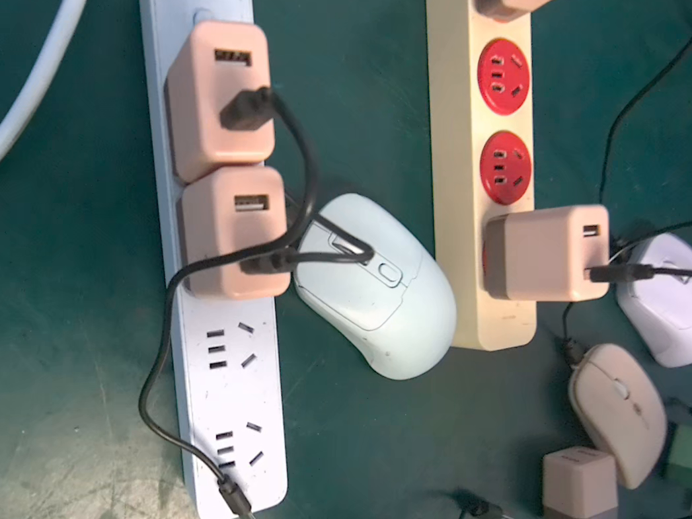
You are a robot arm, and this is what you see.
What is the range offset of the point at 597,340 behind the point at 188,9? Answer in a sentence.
My estimate is 19.4 cm.

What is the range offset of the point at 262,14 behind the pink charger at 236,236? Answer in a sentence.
My estimate is 8.3 cm.

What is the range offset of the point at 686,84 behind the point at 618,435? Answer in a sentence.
My estimate is 8.0 cm.

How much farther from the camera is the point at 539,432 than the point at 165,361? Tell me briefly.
Around 14.5 cm deeper.

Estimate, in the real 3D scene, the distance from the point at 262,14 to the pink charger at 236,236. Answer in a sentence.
It's about 13.4 cm.

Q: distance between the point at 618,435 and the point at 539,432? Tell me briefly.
5.0 cm or so.

